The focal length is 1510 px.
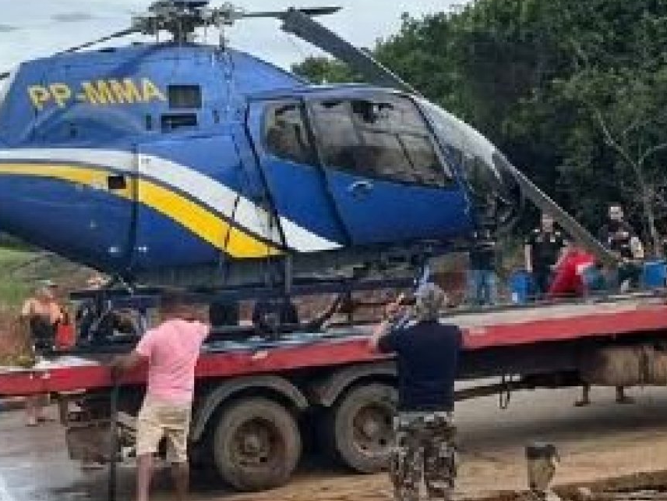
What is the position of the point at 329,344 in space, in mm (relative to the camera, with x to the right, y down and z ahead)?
(-27, 713, 11489)

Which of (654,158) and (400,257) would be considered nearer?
(400,257)

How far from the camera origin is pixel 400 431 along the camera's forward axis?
9054 millimetres

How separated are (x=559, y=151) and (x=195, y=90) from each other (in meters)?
20.6

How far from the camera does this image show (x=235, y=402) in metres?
11.3

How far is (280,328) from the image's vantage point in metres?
12.2

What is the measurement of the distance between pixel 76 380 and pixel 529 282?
668 centimetres

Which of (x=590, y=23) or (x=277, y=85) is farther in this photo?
(x=590, y=23)

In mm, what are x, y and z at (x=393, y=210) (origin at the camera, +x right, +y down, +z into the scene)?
(513, -343, 12926)

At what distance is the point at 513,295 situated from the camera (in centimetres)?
1572

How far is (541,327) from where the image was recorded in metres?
12.1

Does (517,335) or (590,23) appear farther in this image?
(590,23)

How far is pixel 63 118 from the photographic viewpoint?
490 inches

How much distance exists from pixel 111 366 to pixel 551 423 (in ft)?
17.0

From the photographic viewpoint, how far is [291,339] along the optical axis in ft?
38.2

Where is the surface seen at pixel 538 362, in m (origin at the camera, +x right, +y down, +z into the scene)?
(1.70, 0.93, 12.69)

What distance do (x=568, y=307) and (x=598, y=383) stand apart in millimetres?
722

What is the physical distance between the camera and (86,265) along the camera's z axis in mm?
12812

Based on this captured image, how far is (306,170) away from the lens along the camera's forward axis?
12.6 metres

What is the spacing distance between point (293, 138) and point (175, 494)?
3.21 meters

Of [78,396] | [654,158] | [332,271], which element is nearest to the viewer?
[78,396]

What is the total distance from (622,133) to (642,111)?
0.79 metres

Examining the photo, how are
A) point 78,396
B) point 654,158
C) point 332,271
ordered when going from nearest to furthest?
point 78,396 < point 332,271 < point 654,158
